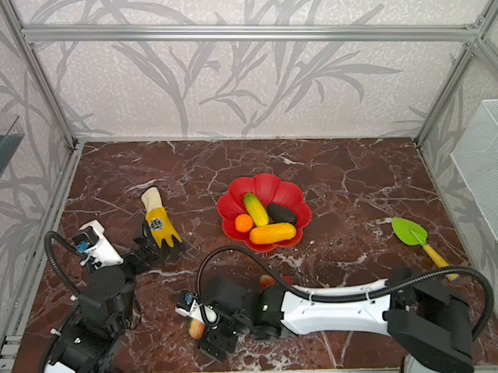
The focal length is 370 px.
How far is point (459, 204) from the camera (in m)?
1.098
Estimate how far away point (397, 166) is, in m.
1.174
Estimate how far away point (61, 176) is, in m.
1.200
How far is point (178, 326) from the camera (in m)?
0.854
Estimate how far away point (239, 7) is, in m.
0.935
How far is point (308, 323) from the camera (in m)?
0.574
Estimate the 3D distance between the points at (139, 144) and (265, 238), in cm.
54.6
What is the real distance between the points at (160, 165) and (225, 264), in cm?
40.0
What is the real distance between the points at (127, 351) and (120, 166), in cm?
55.6
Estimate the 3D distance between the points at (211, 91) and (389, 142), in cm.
62.7
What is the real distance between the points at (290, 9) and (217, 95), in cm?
33.4
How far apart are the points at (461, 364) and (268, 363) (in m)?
0.445
